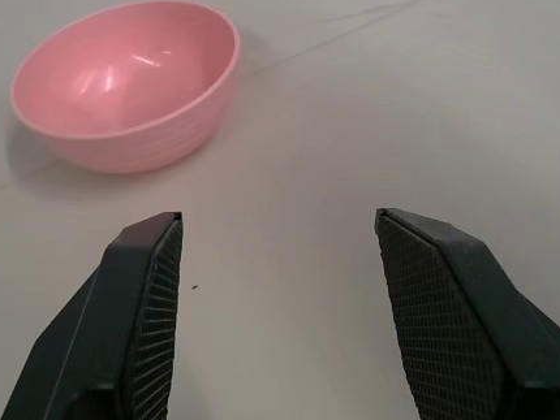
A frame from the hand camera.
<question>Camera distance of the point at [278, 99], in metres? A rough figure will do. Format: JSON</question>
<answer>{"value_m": 0.34}</answer>
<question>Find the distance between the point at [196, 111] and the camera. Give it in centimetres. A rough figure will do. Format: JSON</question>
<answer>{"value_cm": 26}</answer>
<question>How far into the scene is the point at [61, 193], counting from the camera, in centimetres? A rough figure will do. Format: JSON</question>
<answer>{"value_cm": 30}</answer>
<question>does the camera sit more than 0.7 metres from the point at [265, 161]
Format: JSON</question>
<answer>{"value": false}</answer>
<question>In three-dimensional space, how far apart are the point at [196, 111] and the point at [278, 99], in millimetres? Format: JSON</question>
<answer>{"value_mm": 86}</answer>
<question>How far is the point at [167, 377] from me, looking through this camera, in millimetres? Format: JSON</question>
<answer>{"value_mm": 78}</answer>
